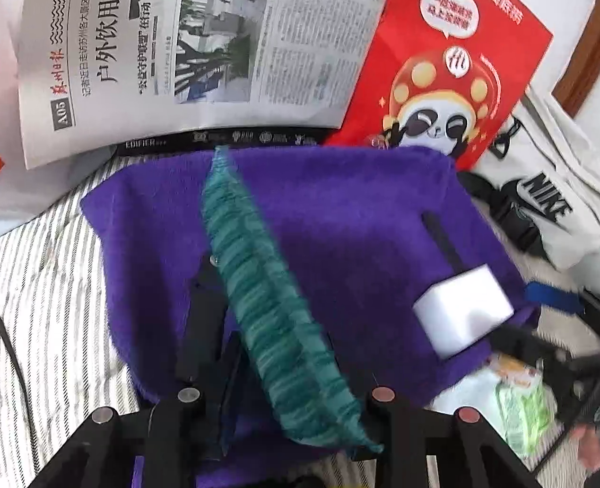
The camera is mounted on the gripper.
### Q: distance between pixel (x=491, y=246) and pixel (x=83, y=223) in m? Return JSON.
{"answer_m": 0.383}

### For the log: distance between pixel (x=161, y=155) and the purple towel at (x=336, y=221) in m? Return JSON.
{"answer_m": 0.177}

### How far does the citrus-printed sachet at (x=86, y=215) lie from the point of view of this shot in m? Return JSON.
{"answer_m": null}

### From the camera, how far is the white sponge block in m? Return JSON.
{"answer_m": 0.185}

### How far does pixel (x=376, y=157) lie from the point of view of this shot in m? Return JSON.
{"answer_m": 0.274}

